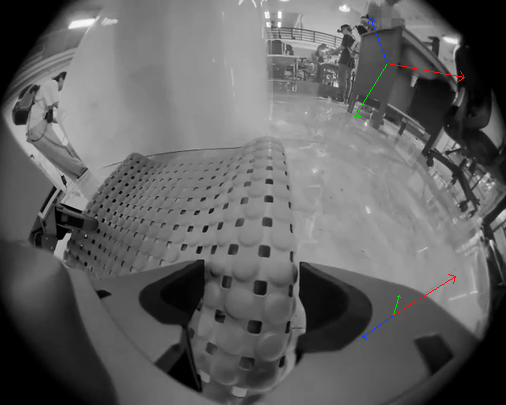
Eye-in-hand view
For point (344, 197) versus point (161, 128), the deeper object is point (161, 128).
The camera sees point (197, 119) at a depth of 24.8 cm.
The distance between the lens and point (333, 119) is 49.4 cm.
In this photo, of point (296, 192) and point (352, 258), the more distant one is point (296, 192).
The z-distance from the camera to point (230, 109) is 22.8 cm.
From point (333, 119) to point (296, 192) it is 66.1 cm.
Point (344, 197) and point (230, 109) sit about 29.9 cm from each other.
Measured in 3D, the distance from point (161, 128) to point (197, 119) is 13.1 cm.
